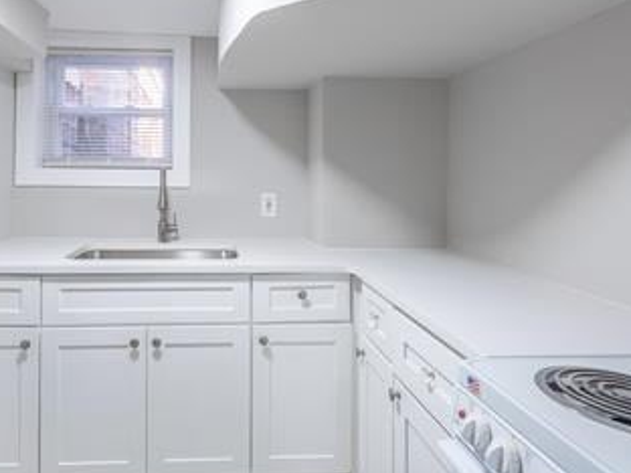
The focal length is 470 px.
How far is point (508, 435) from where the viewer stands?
0.88 metres

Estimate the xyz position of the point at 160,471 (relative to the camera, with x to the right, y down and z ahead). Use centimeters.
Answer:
(-60, 87, 180)

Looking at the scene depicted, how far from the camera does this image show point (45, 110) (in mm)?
2196

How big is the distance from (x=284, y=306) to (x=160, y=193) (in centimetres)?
95

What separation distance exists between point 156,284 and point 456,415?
113cm

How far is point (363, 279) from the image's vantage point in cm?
177

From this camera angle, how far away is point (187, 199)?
240 cm

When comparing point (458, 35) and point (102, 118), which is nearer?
point (458, 35)

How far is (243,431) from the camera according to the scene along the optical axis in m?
1.86

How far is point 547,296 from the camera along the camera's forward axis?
1539 millimetres

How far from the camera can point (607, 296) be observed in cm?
151

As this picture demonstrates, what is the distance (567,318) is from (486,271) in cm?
52

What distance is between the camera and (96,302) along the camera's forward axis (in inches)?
66.7

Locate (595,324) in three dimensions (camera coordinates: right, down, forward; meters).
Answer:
(0.65, 0.20, 1.31)

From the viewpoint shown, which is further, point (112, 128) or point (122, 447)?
point (112, 128)

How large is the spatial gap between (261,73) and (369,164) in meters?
0.67

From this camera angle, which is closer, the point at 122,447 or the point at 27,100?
the point at 122,447

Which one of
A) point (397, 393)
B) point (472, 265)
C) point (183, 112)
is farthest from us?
point (183, 112)

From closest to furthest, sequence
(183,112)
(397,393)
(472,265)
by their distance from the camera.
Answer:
(397,393) → (472,265) → (183,112)

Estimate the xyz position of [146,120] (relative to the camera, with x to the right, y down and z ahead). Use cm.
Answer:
(-92, -63, 234)

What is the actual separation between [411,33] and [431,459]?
1.26 metres

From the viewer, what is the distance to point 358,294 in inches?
73.6

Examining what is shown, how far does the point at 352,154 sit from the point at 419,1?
1027 millimetres
